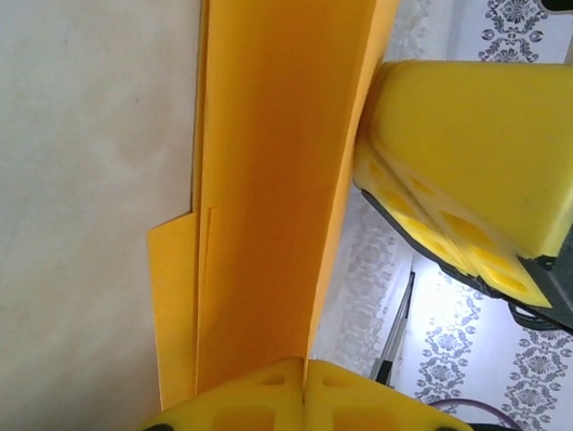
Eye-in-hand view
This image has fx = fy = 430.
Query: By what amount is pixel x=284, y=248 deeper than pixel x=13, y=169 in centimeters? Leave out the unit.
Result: 3.6
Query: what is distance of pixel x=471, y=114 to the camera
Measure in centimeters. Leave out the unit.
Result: 7.0
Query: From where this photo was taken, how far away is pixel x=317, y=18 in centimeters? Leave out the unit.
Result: 6.6
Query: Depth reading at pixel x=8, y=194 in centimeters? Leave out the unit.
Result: 4.4
